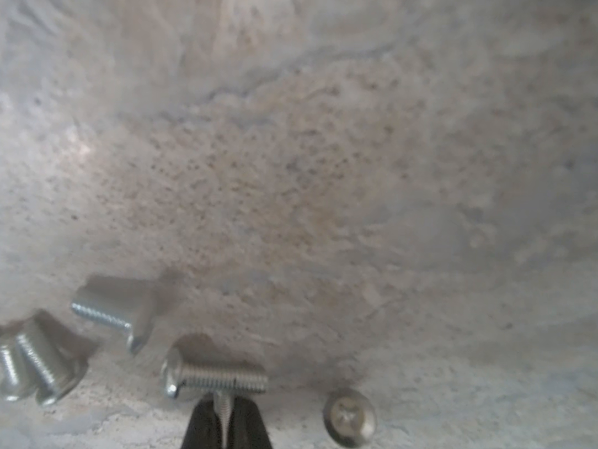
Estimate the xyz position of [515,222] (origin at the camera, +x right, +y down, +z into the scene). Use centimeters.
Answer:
(3.8, -0.1, 7.8)

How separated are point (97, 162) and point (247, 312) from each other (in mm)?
42

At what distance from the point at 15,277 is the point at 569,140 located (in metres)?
0.102

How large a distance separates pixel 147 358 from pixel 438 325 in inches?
2.56

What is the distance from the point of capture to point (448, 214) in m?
0.074

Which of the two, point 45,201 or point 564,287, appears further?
point 564,287

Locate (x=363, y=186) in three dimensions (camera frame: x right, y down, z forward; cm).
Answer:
(1.0, -0.6, 6.8)

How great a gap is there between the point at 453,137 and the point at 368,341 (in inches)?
1.77

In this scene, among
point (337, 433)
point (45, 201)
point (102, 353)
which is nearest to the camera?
point (45, 201)

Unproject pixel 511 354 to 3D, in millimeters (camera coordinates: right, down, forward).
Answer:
(46, 27, 98)

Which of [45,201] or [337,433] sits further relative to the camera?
[337,433]

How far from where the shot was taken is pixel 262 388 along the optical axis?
8.9cm

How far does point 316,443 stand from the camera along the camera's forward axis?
108 mm

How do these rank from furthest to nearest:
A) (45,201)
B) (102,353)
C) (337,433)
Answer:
(337,433)
(102,353)
(45,201)

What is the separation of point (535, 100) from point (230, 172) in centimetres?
4.8

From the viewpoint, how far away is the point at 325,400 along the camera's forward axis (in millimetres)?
99

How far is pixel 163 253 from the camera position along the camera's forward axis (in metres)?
0.068

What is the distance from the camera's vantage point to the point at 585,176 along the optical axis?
75mm

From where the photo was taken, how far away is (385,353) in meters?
0.092

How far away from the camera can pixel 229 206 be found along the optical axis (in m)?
0.065

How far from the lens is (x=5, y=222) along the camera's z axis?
5.9cm

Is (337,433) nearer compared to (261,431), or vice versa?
(261,431)

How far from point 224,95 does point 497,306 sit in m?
0.071
